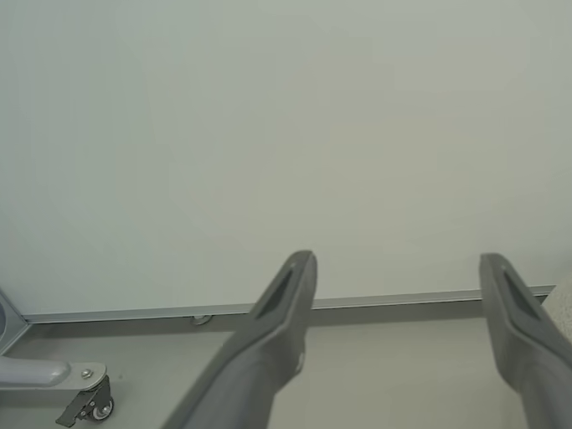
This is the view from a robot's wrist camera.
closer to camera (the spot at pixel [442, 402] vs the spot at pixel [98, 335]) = spot at pixel [442, 402]
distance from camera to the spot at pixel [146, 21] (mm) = 469
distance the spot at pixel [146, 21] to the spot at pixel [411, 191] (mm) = 344
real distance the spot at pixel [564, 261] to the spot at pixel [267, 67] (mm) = 459
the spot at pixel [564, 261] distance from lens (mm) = 496
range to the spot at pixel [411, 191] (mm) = 499
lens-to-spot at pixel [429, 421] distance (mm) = 491
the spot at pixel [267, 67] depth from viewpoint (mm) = 464
